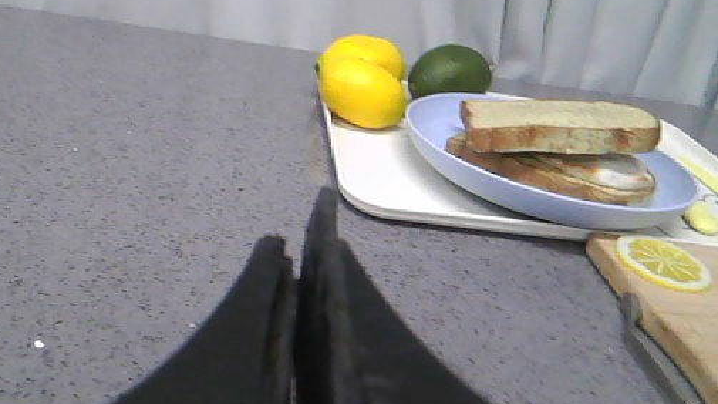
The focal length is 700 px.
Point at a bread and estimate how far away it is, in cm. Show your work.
Position in the image: (562, 124)
Opposite edges: (464, 125), (659, 130)
Apparent size = √((659 − 464)² + (130 − 125)²) = 195 px
True size ≈ 13.8 cm
Depth = focal length × true size / apparent size = 700 × 13.8 / 195 = 49.5 cm
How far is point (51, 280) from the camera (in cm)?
36.7
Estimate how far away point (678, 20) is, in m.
0.82
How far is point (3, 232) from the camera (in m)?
0.40
